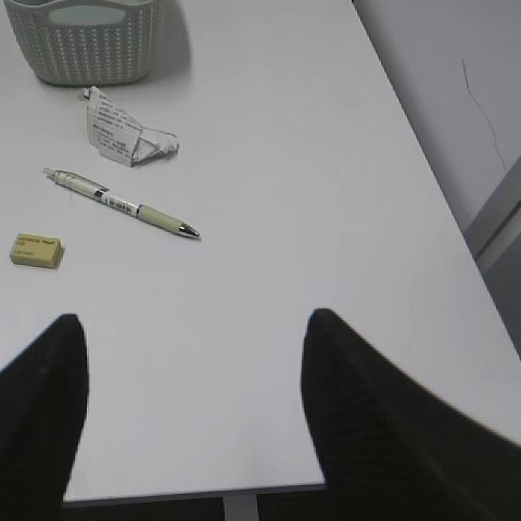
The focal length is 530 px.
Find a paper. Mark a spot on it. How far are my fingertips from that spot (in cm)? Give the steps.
Where the fingertips would meet: pixel (198, 352), depth ≈ 12.1 cm
Paper: pixel (118, 136), depth ≈ 45.9 cm
Forward = object depth - fingertip depth = 45.9 - 12.1 = 33.8 cm
Right of the fingertips ≈ -7.2 cm
Down from the fingertips ≈ -11.5 cm
Distance = √(forward² + right² + down²) = √(33.8² + (-7.2)² + (-11.5)²) = 36.4 cm
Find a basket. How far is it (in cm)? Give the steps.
Position in the image: (77, 42)
Edge pixels: (18, 42), (159, 42)
Apparent size = 159 - 18 = 141 px
Real size ≈ 12.8 cm
Depth = focal length × real size / apparent size = 530 × 12.8 / 141 = 48.1 cm
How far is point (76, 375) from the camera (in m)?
0.108
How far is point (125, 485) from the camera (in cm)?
31.1
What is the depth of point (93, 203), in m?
0.441
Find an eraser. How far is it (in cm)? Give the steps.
Position in the image: (34, 250)
Edge pixels: (12, 248), (61, 254)
Apparent size = √((61 - 12)² + (254 - 248)²) = 49 px
Real size ≈ 3.6 cm
Depth = focal length × real size / apparent size = 530 × 3.6 / 49 = 38.9 cm
